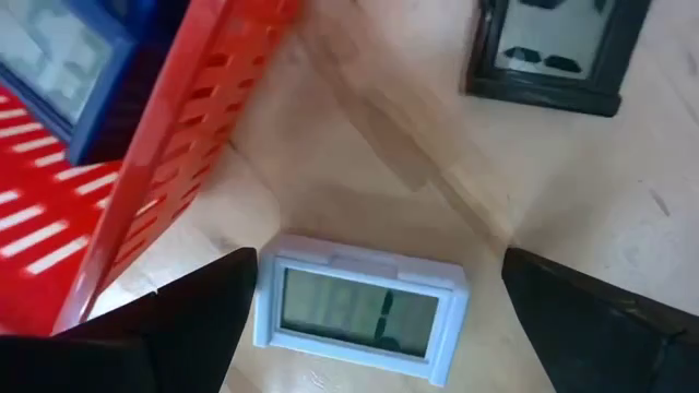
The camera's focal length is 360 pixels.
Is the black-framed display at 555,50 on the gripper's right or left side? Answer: Right
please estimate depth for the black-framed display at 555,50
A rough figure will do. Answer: 8 centimetres
